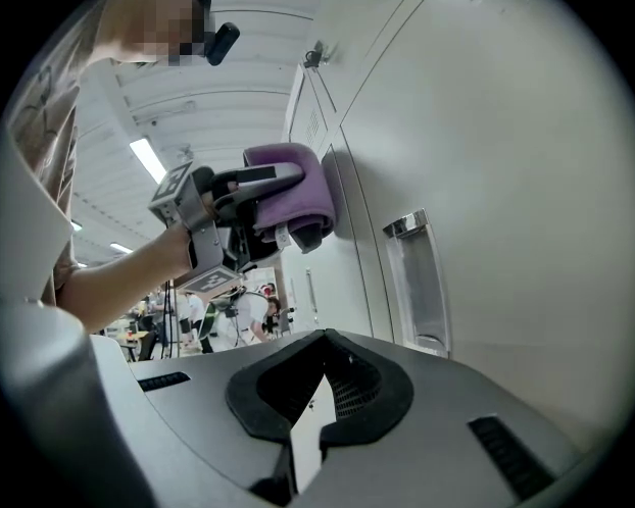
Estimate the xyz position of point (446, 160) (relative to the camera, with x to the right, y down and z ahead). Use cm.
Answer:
(7.2, -5.3, 6.3)

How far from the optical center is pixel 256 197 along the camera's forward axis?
165 mm

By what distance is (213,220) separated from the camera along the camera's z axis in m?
0.141

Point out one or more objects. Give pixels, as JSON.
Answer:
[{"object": "long ceiling lamp", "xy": [148, 160]}]

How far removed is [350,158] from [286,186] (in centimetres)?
7.9

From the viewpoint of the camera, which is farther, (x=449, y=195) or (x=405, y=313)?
(x=405, y=313)

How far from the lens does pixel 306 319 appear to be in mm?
451

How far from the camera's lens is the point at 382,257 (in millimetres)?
128

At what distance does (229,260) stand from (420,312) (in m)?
0.175

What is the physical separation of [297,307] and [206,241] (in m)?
0.508

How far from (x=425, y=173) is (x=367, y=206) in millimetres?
65

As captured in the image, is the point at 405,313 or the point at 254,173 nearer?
the point at 405,313

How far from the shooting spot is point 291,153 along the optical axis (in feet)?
0.570

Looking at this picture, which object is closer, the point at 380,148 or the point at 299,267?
the point at 380,148

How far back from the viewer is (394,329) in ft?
0.385

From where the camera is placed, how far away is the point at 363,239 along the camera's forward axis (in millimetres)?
150

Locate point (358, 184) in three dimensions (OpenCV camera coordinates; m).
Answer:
(0.042, -0.071, 0.146)

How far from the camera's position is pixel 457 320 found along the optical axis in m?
0.066
